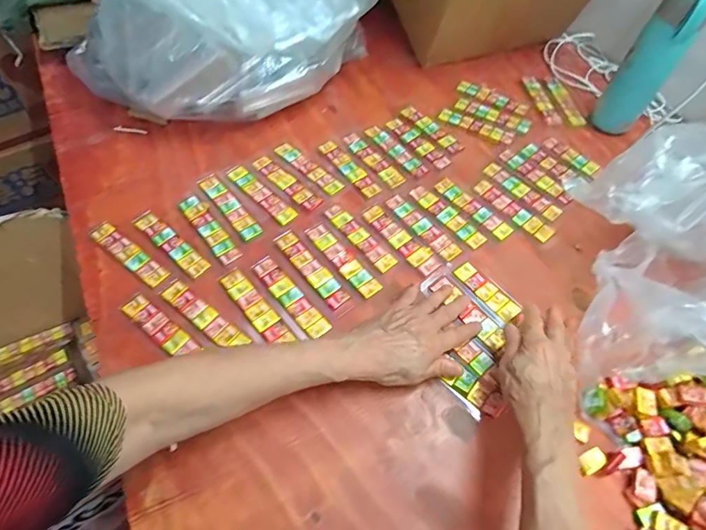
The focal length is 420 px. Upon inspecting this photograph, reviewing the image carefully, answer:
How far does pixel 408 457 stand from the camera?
1.363 ft

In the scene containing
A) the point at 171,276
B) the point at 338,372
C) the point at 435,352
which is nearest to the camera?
the point at 338,372

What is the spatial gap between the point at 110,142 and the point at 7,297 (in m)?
0.324

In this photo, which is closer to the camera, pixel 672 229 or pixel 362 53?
pixel 672 229

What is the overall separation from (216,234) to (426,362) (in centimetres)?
29.8

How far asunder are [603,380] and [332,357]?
28.8 centimetres

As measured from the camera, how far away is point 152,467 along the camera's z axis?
0.399m

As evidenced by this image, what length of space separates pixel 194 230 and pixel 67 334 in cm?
45.0

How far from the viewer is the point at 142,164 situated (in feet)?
1.964

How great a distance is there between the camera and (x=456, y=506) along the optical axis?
0.398 m

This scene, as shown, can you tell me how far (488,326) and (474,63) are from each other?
51.0cm

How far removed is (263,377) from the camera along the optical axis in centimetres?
36.8

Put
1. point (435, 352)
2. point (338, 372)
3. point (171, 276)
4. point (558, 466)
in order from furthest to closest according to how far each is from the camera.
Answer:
point (171, 276) → point (435, 352) → point (338, 372) → point (558, 466)

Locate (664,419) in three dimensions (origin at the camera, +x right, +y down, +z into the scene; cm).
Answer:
(30.9, 15.3, 43.0)

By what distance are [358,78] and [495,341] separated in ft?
1.673

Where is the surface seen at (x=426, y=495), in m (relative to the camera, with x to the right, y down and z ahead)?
(0.068, 0.214, 0.399)

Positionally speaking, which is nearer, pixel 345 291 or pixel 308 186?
pixel 345 291

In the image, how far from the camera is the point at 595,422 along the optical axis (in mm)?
435

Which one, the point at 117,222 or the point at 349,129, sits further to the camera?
the point at 349,129

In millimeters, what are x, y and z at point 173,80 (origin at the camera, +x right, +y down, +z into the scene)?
(-236, -243, 551)

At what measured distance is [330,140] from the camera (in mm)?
631

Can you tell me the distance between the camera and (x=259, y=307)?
48.1cm

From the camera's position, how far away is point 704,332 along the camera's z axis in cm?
39.6
